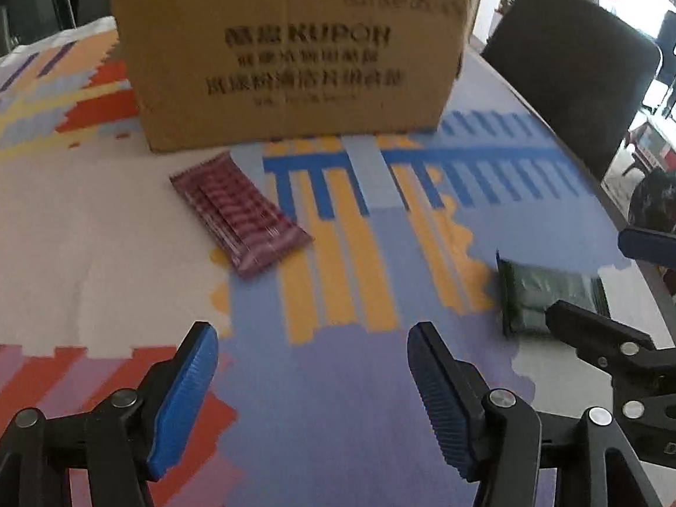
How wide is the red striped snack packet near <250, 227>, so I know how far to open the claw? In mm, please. It's about 39mm across.
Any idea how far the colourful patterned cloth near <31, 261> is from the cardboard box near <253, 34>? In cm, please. Somewhere around 20.8cm.
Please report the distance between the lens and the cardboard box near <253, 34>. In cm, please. About 18.9cm.
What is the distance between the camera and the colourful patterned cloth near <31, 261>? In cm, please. About 19.0cm.
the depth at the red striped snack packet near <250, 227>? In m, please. Its depth is about 0.203m.
